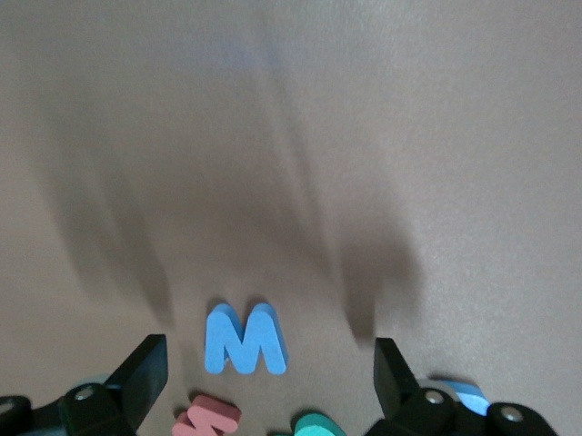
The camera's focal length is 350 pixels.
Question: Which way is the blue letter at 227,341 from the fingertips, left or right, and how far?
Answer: 2 centimeters left

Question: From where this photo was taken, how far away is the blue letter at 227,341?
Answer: 16 centimeters

